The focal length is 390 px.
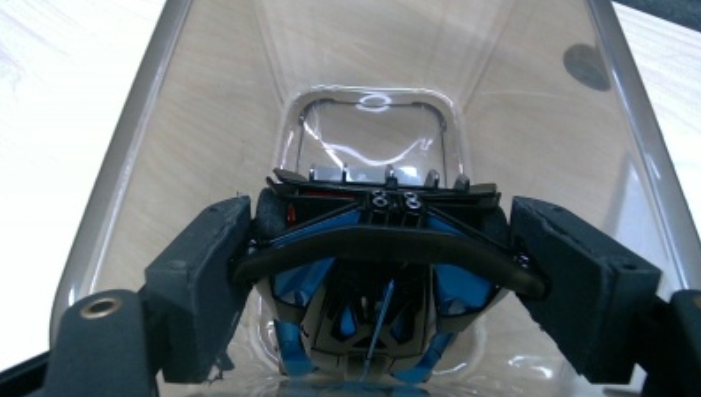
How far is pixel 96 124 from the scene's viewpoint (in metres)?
0.28

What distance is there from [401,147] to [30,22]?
13.42 inches

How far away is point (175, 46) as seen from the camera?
0.14 meters

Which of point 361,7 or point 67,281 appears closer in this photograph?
point 67,281

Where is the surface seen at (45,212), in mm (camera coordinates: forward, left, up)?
(248, 201, -9)

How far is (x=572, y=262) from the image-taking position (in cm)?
7.2

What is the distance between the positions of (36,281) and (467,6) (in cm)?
37.9

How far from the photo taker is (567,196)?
252 millimetres

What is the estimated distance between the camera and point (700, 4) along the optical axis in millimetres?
1253

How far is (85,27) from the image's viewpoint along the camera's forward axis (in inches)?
12.79

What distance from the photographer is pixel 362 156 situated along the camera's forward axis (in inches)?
10.43

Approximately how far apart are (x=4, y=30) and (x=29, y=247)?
0.22m

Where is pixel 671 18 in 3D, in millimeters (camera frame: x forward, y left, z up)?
(1228, -1029, 578)

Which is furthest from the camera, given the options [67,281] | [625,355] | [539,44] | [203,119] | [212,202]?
[539,44]

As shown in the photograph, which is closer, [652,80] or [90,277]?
[90,277]

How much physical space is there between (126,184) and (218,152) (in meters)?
0.16

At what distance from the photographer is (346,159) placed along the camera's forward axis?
264 millimetres
